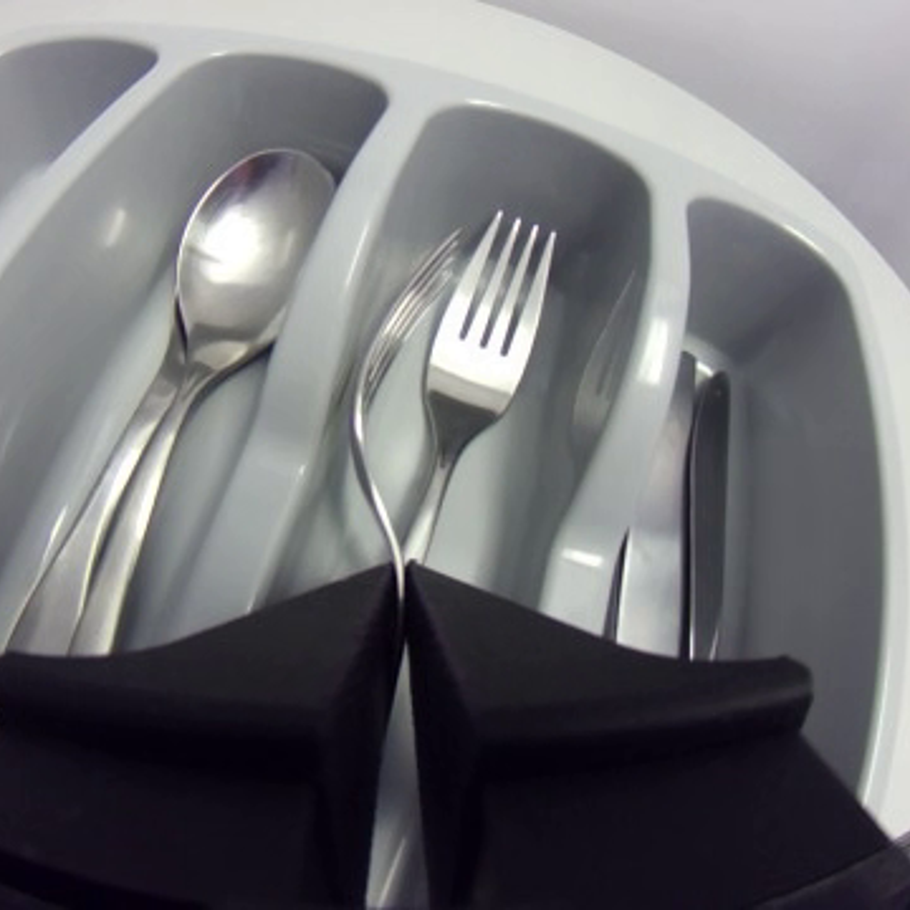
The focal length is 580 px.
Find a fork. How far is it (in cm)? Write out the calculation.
Location: (484, 342)
Endpoints: (429, 374), (506, 405)
Span in pixels = sqrt((506 - 429)^2 + (405 - 374)^2) = 83 px
Real span ≈ 2.1 cm
Depth = focal length * real span / span in pixels = 580 * 2.1 / 83 = 14.7 cm
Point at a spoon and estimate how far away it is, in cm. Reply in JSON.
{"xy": [259, 213], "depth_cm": 14.3}
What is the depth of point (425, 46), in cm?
24.3
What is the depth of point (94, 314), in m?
0.123
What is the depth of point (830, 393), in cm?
11.9
